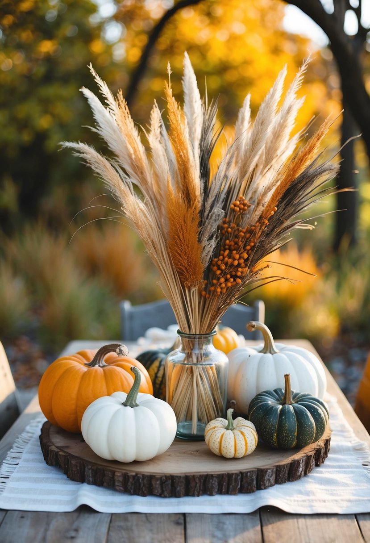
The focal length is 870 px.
How big is the dried grass arrangement at pixel column 204, row 206 along its longest side?
1.9 ft
how long is the wood slice platter at pixel column 180, row 467 actually, not in the image
1.4 ft
Would the dark green gourd at pixel column 288, row 417 make it through a 0.2 ft-wide passage? (yes/no)
No
Judging by the image, how wide do you think the glass vase at pixel column 196, row 383 is?
0.3 ft
